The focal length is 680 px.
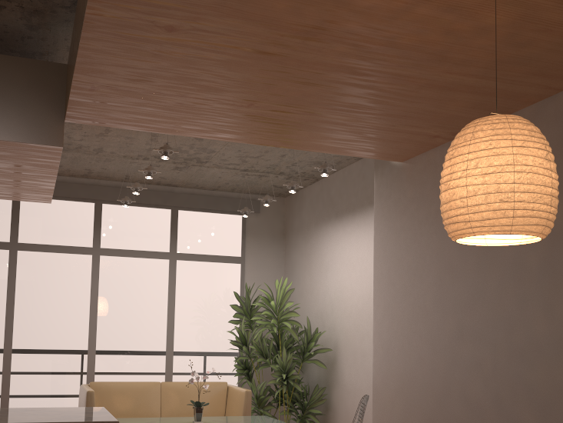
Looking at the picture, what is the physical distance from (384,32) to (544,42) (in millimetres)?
763

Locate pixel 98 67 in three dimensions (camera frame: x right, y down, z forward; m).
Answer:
(-0.97, -0.76, 3.66)

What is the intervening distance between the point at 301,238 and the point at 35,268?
11.4 feet

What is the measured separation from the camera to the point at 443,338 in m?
4.71

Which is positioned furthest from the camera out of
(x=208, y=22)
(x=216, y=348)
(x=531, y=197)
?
(x=216, y=348)

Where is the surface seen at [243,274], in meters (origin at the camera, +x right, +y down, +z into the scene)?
(-0.53, 0.88, 9.47)

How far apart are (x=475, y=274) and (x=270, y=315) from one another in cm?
376

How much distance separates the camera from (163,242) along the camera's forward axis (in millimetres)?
9140

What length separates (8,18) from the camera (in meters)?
4.46

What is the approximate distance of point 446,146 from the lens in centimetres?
492

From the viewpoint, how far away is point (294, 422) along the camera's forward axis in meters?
8.87

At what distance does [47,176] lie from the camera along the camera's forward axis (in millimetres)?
5406

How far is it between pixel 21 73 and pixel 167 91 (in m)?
1.20

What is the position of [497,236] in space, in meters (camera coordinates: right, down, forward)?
(0.84, 0.10, 2.67)

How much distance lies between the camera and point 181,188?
937cm

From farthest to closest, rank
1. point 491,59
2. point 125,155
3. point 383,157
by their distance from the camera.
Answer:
point 125,155 > point 383,157 > point 491,59

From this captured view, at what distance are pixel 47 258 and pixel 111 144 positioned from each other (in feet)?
7.12

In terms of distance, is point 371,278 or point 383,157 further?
point 371,278

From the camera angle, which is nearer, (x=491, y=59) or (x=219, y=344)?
(x=491, y=59)

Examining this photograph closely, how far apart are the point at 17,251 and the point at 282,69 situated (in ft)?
19.6

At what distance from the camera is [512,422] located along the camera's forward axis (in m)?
3.97

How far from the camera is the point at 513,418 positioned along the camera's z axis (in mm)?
3972
